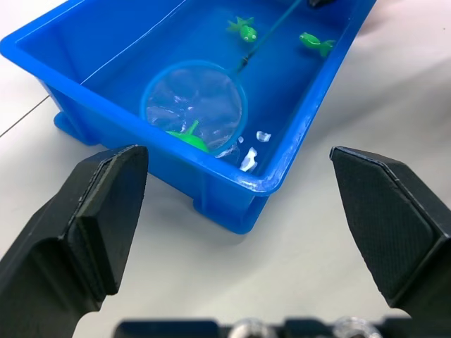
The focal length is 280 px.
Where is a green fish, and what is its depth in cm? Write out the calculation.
Location: (248, 33)
Edge pixels: (227, 28), (254, 30)
Size in pixels = √((254 − 227)² + (30 − 28)²) = 27 px
Physical size ≈ 2.8 cm
Depth = focal length × physical size ÷ size in pixels = 280 × 2.8 ÷ 27 = 29.0 cm
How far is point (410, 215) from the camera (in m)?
0.06
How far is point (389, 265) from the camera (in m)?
0.07
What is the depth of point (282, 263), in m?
0.20
